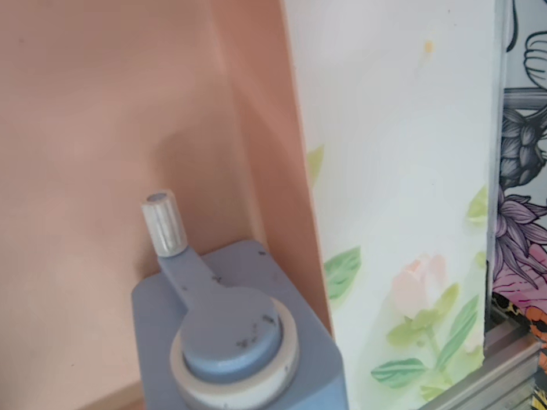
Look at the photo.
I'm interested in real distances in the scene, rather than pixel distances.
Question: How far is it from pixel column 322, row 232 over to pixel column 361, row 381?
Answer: 11.2cm

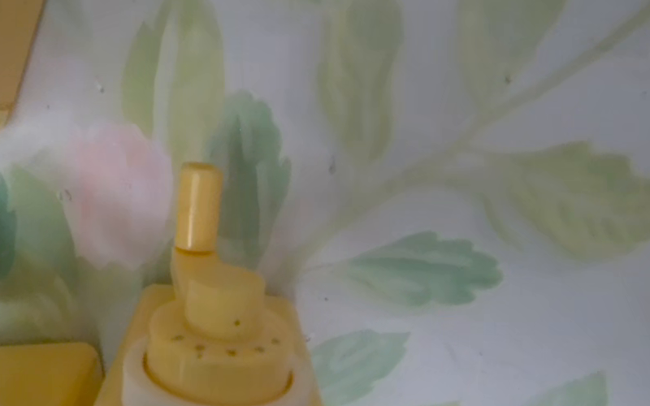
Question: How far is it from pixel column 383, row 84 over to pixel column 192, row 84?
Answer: 5.0cm

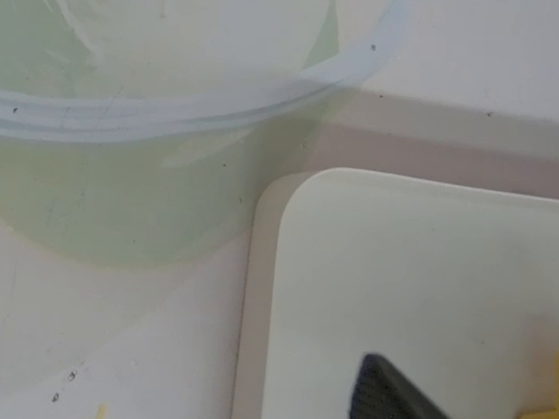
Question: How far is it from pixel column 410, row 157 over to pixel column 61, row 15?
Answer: 18.3cm

